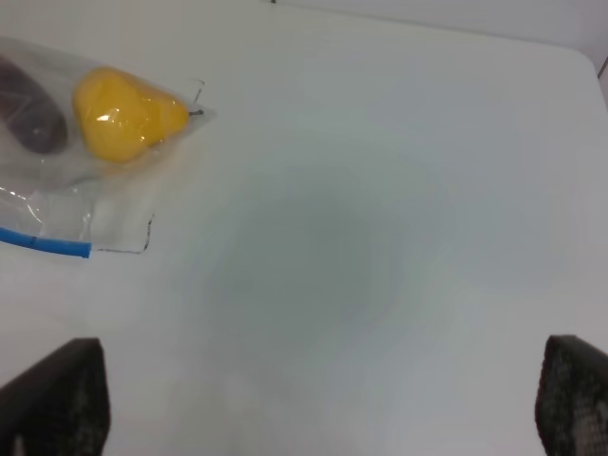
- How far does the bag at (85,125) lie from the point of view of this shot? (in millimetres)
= 485
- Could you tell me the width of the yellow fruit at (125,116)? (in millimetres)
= 73
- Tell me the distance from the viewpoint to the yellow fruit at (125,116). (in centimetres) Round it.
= 49
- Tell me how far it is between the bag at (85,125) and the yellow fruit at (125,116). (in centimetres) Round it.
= 3
